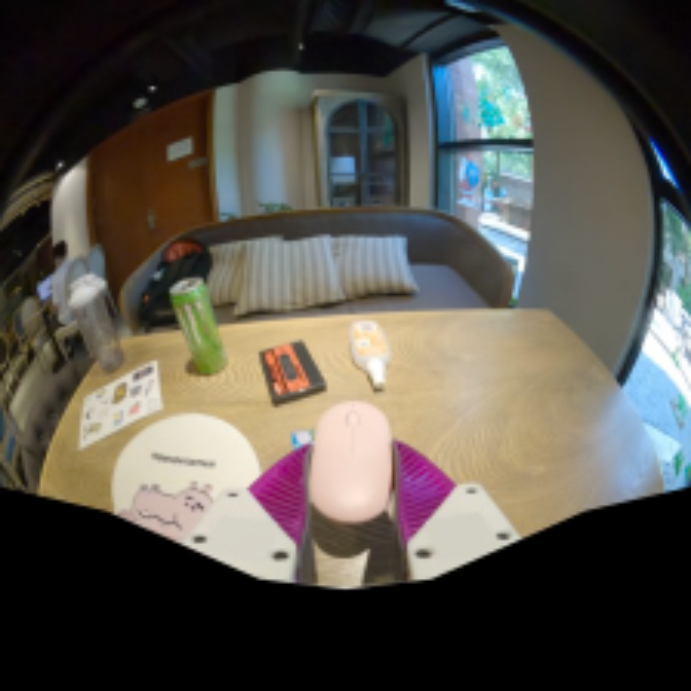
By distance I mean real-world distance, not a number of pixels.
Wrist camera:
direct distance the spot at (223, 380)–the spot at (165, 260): 1308 millimeters.
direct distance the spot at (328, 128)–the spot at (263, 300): 1912 millimeters.
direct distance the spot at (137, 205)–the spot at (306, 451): 3454 millimeters.
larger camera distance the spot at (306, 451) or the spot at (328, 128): The spot at (328, 128).
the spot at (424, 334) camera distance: 477 millimeters.
